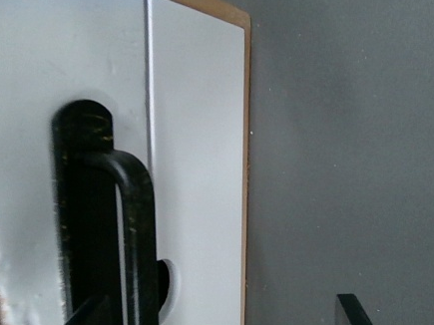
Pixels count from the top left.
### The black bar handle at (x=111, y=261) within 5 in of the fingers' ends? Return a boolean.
true

